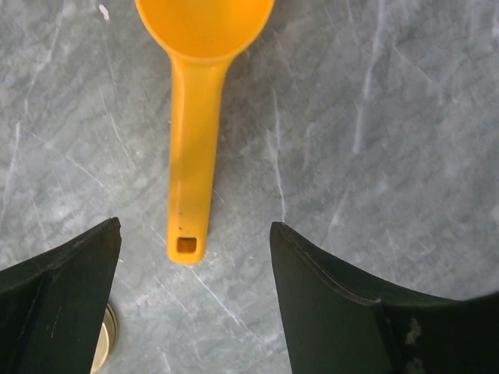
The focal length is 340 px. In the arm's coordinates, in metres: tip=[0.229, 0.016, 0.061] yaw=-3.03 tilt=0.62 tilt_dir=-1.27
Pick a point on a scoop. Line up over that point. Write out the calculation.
Scoop: at (203, 30)
Going straight down, the gripper lands at: (202, 207)
Error right in the image ~ 0.001 m
Error up in the image ~ 0.083 m
Image right, in the arm's axes = (cos(yaw), sin(yaw)) = (cos(-3.03), sin(-3.03)) = (-0.994, -0.111)
Image up, in the arm's axes = (-sin(yaw), cos(yaw)) = (0.111, -0.994)
Move = error right * image right + error up * image up = 0.001 * (-0.994, -0.111) + 0.083 * (0.111, -0.994) = (0.008, -0.083) m
Target = tip + move = (0.229, 0.016) + (0.008, -0.083) = (0.237, -0.067) m
Length of the move = sqrt(0.008**2 + (-0.083)**2) = 0.083 m
Lined up before the move (within 0.02 m)? 0.083 >= 0.02, so no
